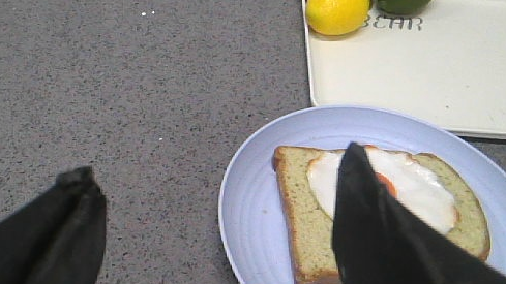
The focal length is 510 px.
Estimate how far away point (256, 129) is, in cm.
45.6
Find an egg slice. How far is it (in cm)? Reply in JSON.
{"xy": [410, 182], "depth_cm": 37.0}
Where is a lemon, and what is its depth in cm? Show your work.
Position in the image: (336, 7)
Endpoints: (306, 9), (368, 9)
Size in the image = 368 - 306 = 62 px
True size ~ 6.7 cm
Distance from the camera = focal length * true size / size in the image = 510 * 6.7 / 62 = 55.1 cm
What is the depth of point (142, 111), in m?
0.467
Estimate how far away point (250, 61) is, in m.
0.533
